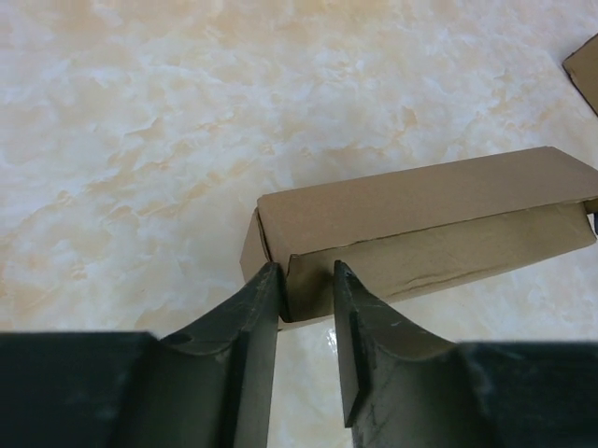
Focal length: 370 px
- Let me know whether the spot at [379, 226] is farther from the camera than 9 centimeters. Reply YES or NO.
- YES
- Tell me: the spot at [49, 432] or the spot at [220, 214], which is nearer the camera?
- The spot at [49, 432]
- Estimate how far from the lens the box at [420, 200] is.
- 16.9 centimeters
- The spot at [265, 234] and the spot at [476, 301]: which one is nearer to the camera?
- The spot at [265, 234]
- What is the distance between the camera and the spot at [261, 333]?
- 9.0 centimeters
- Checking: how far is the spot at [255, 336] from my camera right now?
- 8.0 centimeters
